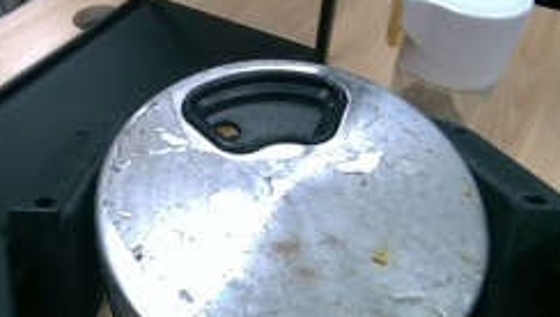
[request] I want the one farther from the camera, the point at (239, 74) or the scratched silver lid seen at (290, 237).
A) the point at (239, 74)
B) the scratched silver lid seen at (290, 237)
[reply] A) the point at (239, 74)
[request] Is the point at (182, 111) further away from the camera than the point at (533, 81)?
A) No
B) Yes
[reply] A) No
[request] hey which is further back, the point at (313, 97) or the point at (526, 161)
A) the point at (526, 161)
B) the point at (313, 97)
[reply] A) the point at (526, 161)
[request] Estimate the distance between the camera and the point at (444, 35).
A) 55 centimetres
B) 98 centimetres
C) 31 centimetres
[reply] C) 31 centimetres
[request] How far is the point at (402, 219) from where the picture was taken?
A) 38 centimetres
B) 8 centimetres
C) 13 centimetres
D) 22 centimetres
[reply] B) 8 centimetres
